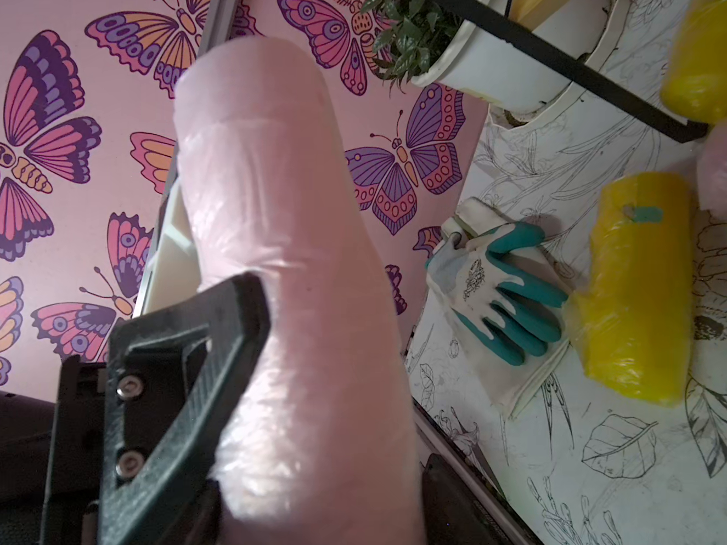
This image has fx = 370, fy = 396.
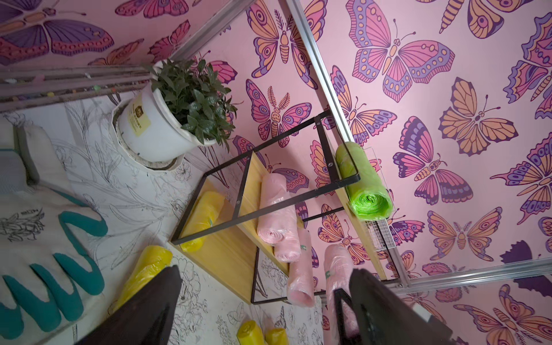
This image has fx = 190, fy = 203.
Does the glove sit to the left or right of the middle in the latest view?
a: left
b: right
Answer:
a
